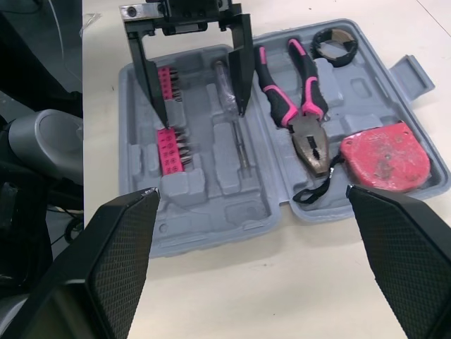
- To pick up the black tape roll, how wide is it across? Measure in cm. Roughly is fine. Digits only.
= 4
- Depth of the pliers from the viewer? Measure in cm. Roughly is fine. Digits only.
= 24
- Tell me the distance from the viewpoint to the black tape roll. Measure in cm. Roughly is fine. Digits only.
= 28
